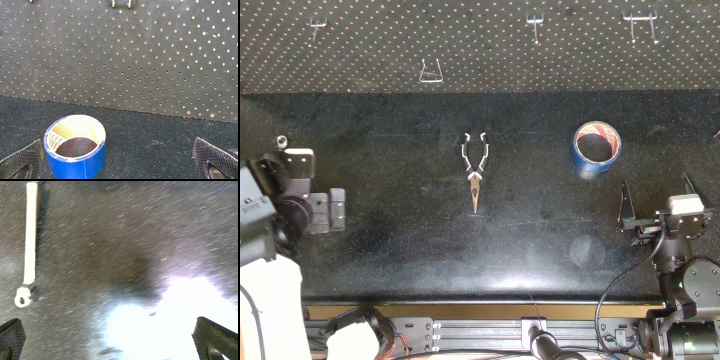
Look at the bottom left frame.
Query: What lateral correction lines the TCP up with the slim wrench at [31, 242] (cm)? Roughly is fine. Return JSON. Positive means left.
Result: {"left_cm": 11}
